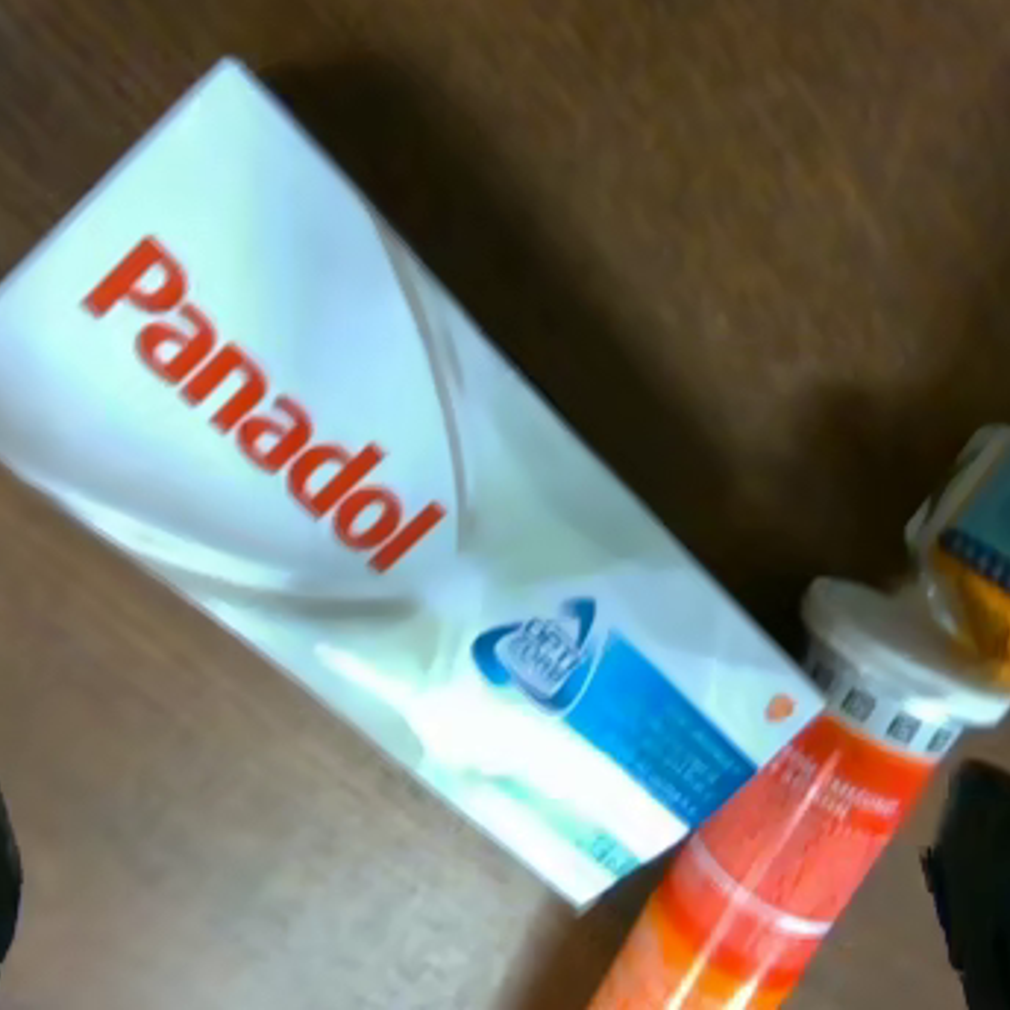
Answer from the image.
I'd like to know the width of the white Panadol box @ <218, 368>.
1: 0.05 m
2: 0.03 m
1: 0.05 m
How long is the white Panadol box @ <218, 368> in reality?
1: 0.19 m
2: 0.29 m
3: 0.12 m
3: 0.12 m
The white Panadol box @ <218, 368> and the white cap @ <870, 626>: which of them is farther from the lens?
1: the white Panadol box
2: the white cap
2: the white cap
